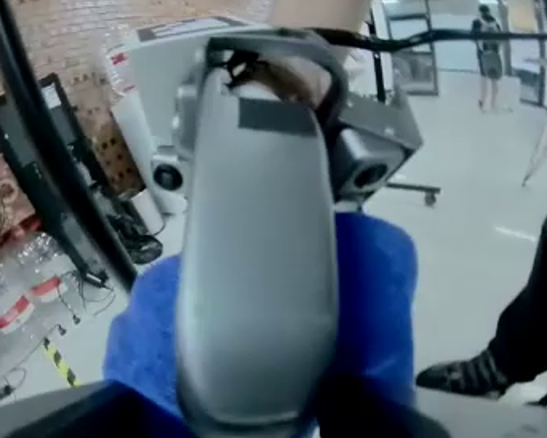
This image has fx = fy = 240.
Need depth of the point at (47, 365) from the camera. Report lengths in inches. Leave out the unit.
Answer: 22.8
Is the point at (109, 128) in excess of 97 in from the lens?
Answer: No.
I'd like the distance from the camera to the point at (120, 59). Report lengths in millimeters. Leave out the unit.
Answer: 1126
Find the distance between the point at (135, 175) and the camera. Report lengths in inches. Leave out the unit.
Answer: 61.7
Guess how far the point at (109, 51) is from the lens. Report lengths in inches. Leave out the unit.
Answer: 42.4
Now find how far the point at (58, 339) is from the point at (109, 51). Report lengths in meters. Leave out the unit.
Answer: 1.555
